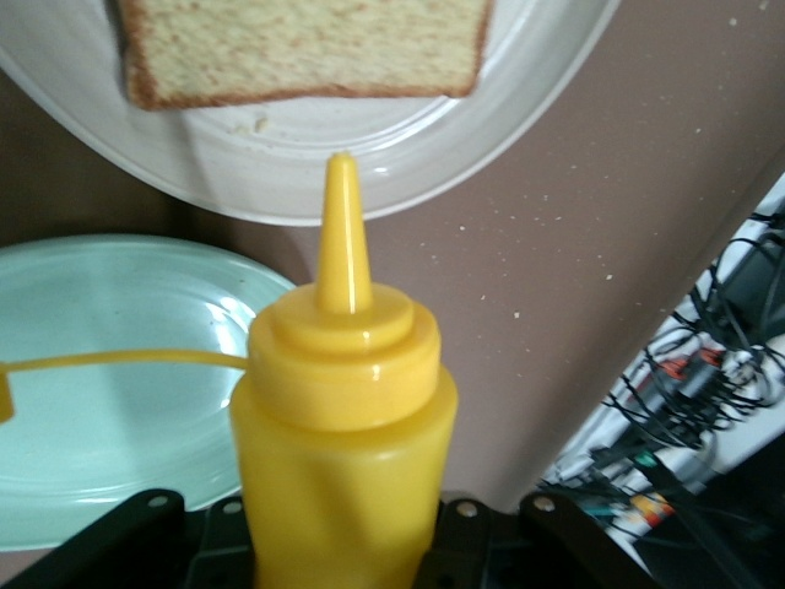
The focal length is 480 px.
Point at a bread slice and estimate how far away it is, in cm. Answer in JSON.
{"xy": [200, 52], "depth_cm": 13.4}
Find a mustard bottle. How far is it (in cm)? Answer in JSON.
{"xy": [345, 399], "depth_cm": 8.4}
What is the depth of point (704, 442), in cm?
79.9
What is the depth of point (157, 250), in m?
0.165
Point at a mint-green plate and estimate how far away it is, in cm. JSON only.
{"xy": [96, 435], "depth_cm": 23.4}
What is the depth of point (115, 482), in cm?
26.1
